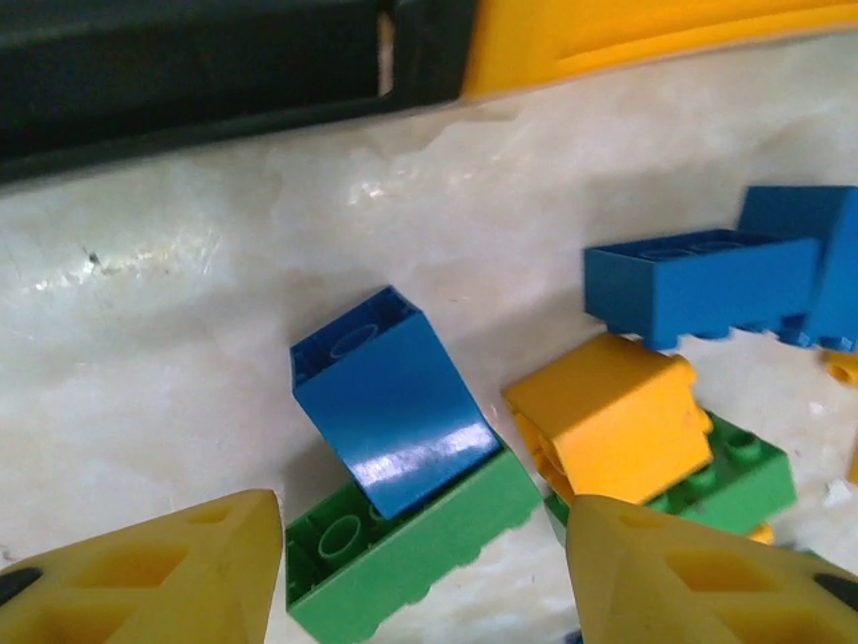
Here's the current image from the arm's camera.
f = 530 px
Which direction, right or left, should a viewer glance to move from the blue lego @ (377, 381) over to the blue brick @ (821, 213) in this picture?
Answer: Right
If fog creeps into the image from the bottom edge, which of the green brick @ (355, 564) or the blue brick @ (821, 213) is swallowed first?
Answer: The green brick
If motion from the green brick @ (355, 564)'s position to the blue brick @ (821, 213)'s position continued one more equal step, would it end up to the right or left of the blue brick @ (821, 213)?
Answer: Right
